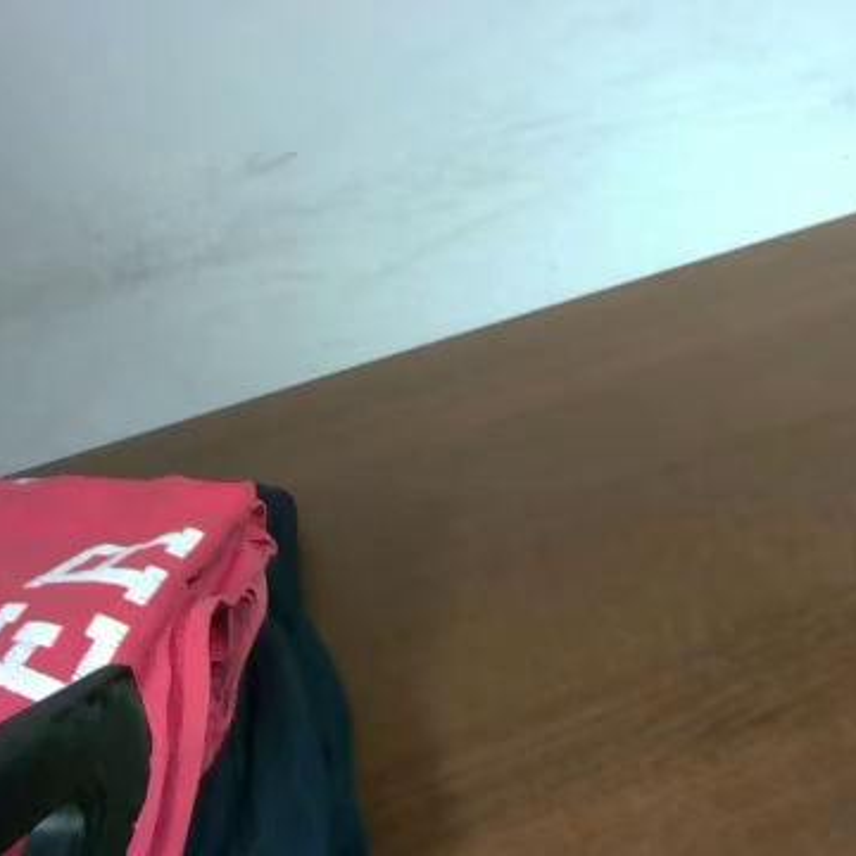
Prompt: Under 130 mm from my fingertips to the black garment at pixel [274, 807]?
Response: Nope

